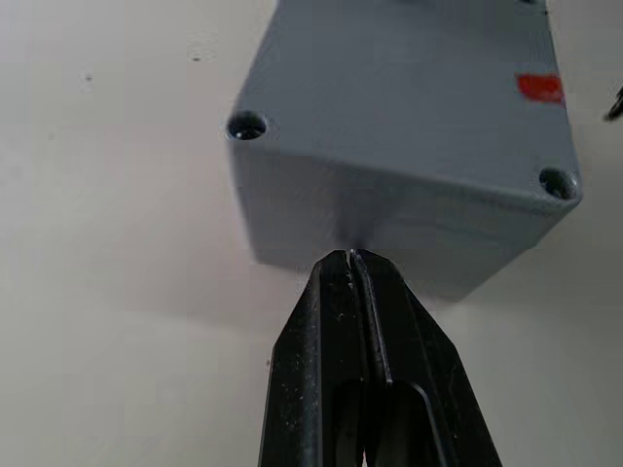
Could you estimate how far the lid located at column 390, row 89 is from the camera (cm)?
8.8 centimetres
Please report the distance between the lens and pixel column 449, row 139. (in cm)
8.1 centimetres
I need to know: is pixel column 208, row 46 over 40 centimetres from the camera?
No
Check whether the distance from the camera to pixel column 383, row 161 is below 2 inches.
No
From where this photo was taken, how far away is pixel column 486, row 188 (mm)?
76 millimetres
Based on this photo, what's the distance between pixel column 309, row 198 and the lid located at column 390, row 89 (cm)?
3.2 centimetres
